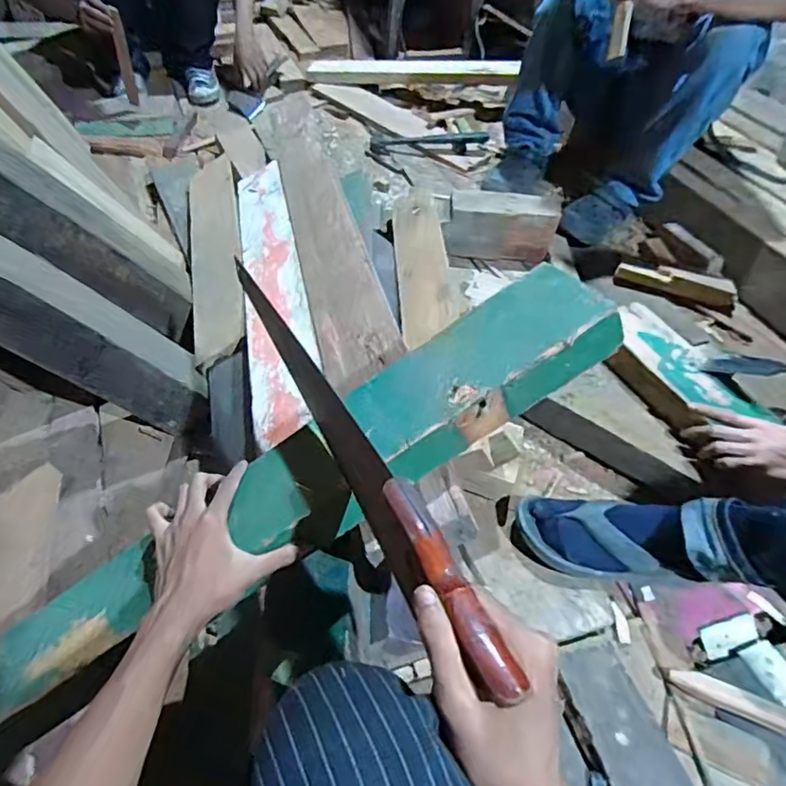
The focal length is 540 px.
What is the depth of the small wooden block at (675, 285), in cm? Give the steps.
Endpoints: (615, 274), (738, 299)
Physical size ≈ 26.6 cm
Size in the image = √((738 − 615)² + (299 − 274)²) = 126 px
Depth = focal length × physical size / size in the image = 540 × 26.6 / 126 = 114.0 cm
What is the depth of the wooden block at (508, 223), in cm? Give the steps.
Endpoints: (442, 220), (556, 230)
Physical size ≈ 25.5 cm
Size in the image = √((556 − 442)² + (230 − 220)²) = 114 px
Depth = focal length × physical size / size in the image = 540 × 25.5 / 114 = 120.8 cm
